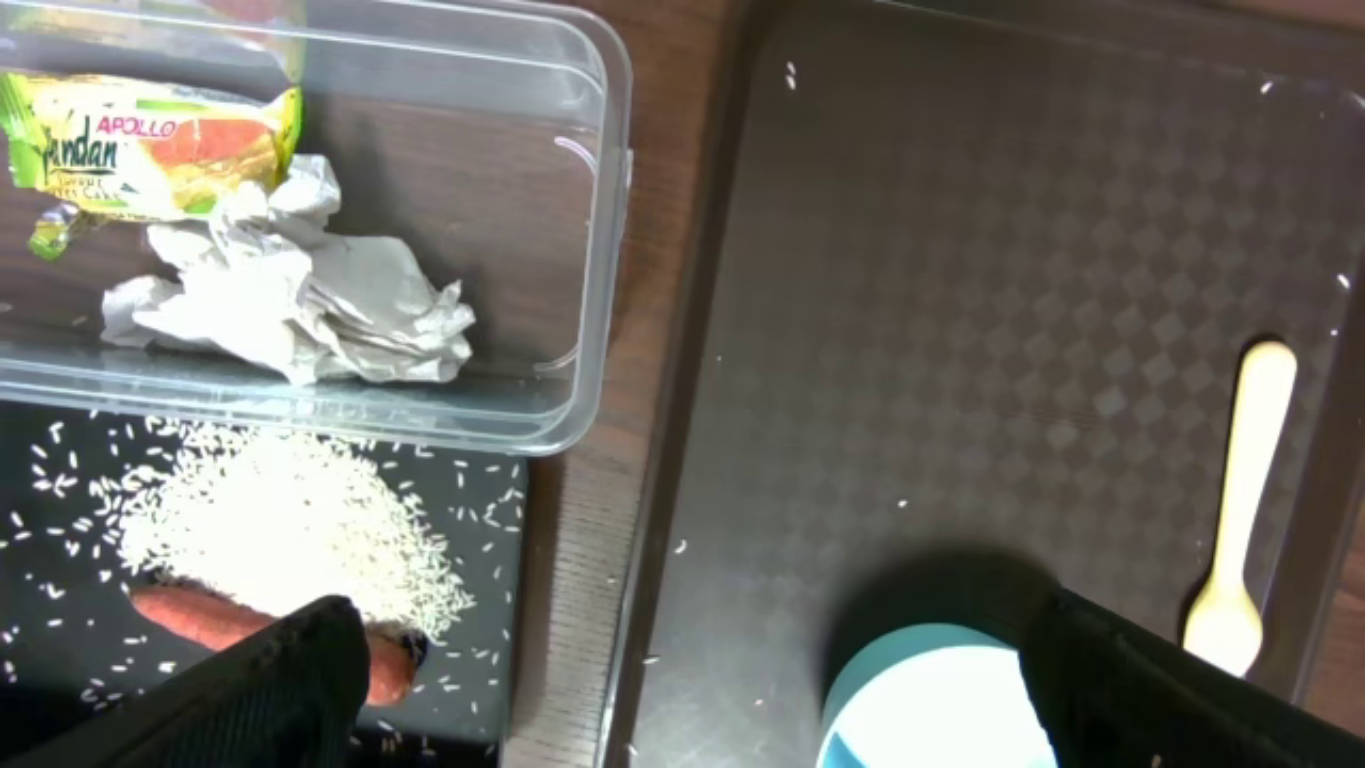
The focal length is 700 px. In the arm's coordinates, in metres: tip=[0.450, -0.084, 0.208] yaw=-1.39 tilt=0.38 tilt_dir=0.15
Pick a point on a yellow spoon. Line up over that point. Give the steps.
Yellow spoon: pixel (1221, 626)
Going straight down, the gripper lands at: (679, 424)
Gap right in the picture ≈ 0.243 m
Gap up in the picture ≈ -0.088 m
Picture right, in the arm's axes = (cos(yaw), sin(yaw)) = (cos(-1.39), sin(-1.39)) = (0.180, -0.984)
Picture up, in the arm's axes = (-sin(yaw), cos(yaw)) = (0.984, 0.180)
Move = gap right * picture right + gap up * picture up = 0.243 * (0.180, -0.984) + (-0.088) * (0.984, 0.180) = (-0.043, -0.255) m
Goal = tip + move = (0.450, -0.084) + (-0.043, -0.255) = (0.407, -0.339) m
Distance to move = sqrt((-0.043)^2 + (-0.255)^2) = 0.259 m
Lined up already (within 0.02 m)? 0.259 >= 0.02, so no
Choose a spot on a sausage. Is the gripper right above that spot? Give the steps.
Sausage: pixel (193, 611)
Going straight down, the gripper lands at: (679, 424)
Gap right in the picture ≈ -0.219 m
Gap up in the picture ≈ -0.086 m
Picture right, in the arm's axes = (cos(yaw), sin(yaw)) = (cos(-1.39), sin(-1.39)) = (0.180, -0.984)
Picture up, in the arm's axes = (-sin(yaw), cos(yaw)) = (0.984, 0.180)
Move = gap right * picture right + gap up * picture up = -0.219 * (0.180, -0.984) + (-0.086) * (0.984, 0.180) = (-0.124, 0.200) m
Goal = tip + move = (0.450, -0.084) + (-0.124, 0.200) = (0.326, 0.116) m
Distance to move = sqrt((-0.124)^2 + 0.200^2) = 0.235 m
Lined up (within 0.02 m)? 0.235 >= 0.02, so no
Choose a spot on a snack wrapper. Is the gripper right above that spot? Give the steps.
Snack wrapper: pixel (135, 148)
Going straight down, the gripper lands at: (679, 424)
Gap right in the picture ≈ -0.220 m
Gap up in the picture ≈ 0.113 m
Picture right, in the arm's axes = (cos(yaw), sin(yaw)) = (cos(-1.39), sin(-1.39)) = (0.180, -0.984)
Picture up, in the arm's axes = (-sin(yaw), cos(yaw)) = (0.984, 0.180)
Move = gap right * picture right + gap up * picture up = -0.220 * (0.180, -0.984) + 0.113 * (0.984, 0.180) = (0.072, 0.237) m
Goal = tip + move = (0.450, -0.084) + (0.072, 0.237) = (0.522, 0.153) m
Distance to move = sqrt(0.072^2 + 0.237^2) = 0.248 m
Lined up (within 0.02 m)? 0.248 >= 0.02, so no
